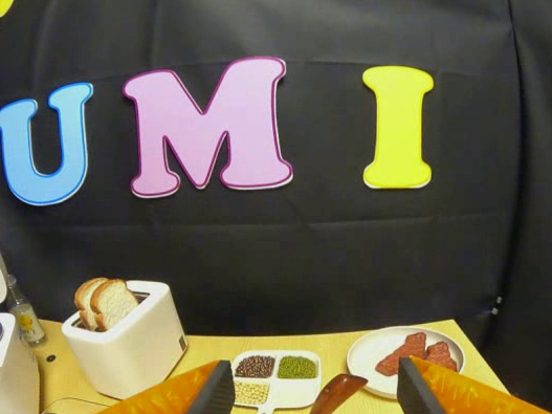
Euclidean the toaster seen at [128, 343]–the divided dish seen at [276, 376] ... 24.6 centimeters
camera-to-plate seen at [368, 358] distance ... 50.6 centimeters
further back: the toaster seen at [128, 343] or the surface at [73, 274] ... the surface at [73, 274]
